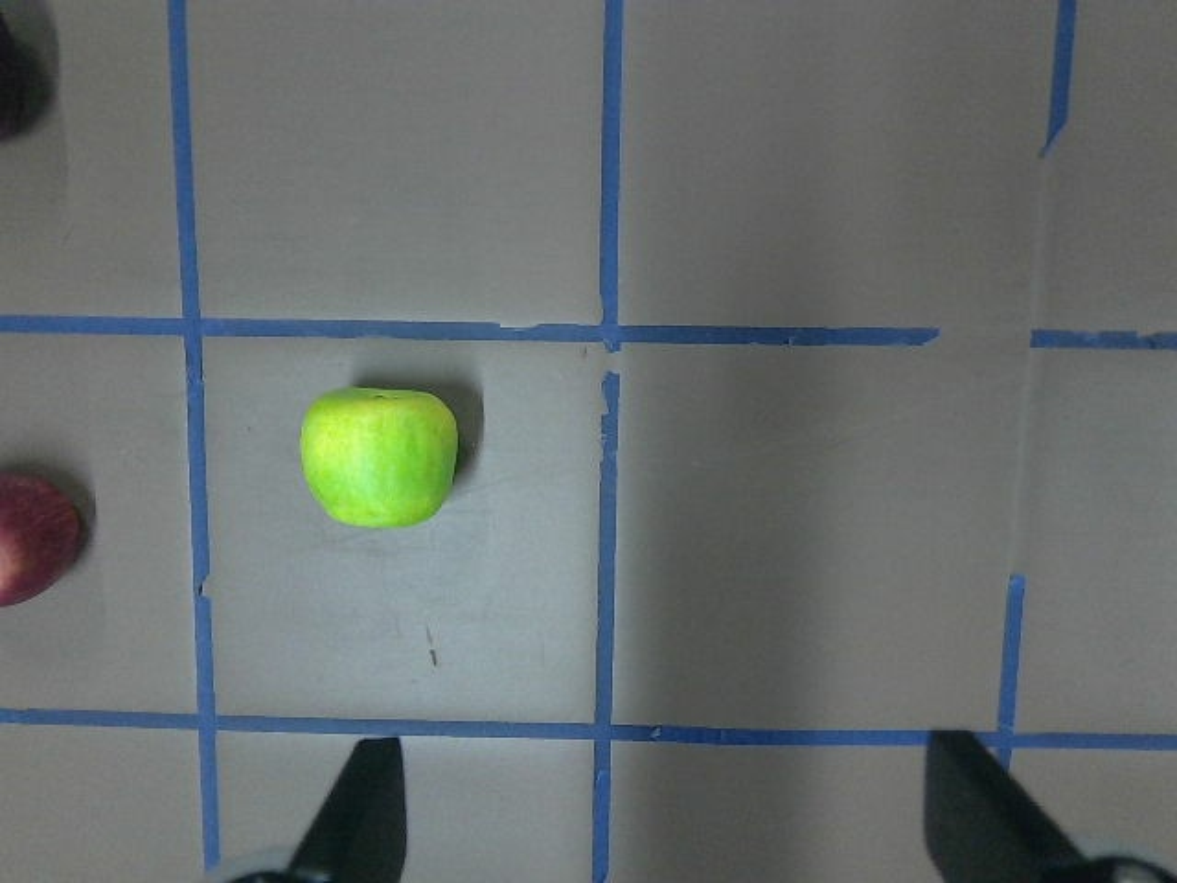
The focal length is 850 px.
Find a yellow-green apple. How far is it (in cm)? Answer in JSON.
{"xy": [379, 458], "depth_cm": 42.1}
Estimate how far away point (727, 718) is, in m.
0.513
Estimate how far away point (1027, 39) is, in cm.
46.1
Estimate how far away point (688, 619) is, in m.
0.506
